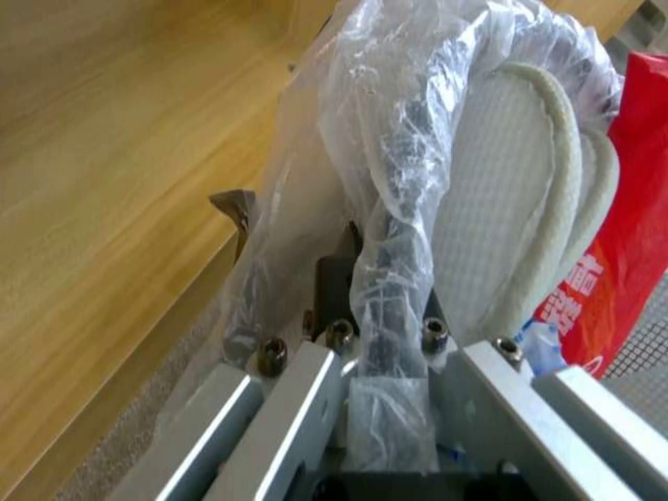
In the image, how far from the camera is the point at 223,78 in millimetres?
362

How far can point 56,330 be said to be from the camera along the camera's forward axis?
0.724 ft

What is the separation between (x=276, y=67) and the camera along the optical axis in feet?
1.319

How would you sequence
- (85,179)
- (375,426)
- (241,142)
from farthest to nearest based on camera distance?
(241,142)
(85,179)
(375,426)

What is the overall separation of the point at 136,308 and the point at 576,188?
10.48 inches

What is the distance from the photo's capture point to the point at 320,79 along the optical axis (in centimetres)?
14.8

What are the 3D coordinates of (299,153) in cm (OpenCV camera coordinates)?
(-1.5, -3.4, 15.6)

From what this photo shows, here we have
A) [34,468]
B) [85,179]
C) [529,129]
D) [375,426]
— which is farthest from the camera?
[85,179]

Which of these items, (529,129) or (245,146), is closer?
(529,129)

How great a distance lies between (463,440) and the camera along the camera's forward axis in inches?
3.56

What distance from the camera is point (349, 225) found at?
0.472ft

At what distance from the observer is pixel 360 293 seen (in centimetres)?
11.3

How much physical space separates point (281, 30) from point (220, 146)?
7.16 inches

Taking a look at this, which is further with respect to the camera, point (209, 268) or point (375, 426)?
point (209, 268)

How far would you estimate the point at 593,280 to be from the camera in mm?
166

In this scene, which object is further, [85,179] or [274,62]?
[274,62]

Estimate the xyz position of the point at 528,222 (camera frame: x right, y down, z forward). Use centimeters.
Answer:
(7.9, -0.9, 13.5)

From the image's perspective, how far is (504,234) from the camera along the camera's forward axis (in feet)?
0.456

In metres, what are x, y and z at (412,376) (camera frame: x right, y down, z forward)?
(0.024, 0.028, 0.102)

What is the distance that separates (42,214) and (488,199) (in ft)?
0.968

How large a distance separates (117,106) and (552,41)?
1.081 ft

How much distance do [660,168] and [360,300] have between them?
15.1 centimetres

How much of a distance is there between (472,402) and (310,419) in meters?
0.042
